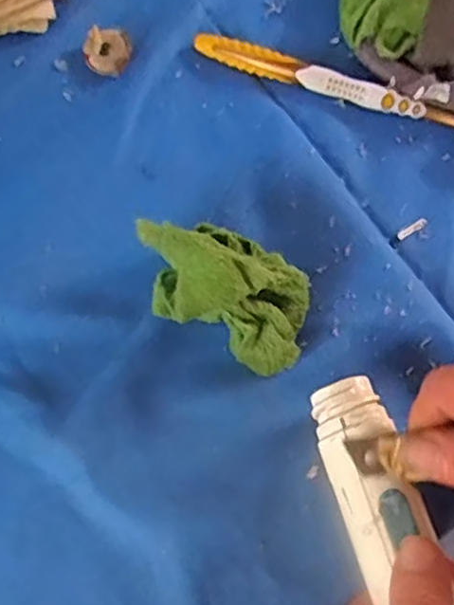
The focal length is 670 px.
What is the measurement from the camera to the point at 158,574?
289 millimetres

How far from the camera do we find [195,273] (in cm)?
30.3

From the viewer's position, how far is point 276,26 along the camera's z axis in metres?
0.413

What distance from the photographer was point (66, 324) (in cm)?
33.8

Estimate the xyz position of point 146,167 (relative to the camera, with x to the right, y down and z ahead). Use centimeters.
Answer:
(-4.2, -7.0, 37.5)

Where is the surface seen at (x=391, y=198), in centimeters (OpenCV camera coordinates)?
(8.8, -5.3, 36.3)

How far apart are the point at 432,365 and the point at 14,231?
0.716ft

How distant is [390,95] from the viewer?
0.377 m

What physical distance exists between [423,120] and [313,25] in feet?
0.286

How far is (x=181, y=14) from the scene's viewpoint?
41.2cm

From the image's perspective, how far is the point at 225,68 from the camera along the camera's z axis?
39.9cm

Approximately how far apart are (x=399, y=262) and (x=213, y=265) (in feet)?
0.340

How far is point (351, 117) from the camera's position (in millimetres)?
383

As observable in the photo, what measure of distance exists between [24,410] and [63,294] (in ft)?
0.201

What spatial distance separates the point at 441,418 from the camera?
0.860 feet

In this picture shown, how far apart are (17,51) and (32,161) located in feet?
0.241

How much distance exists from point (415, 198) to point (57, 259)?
0.188 m

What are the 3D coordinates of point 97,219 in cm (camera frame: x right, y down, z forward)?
(-6.6, -4.1, 35.9)
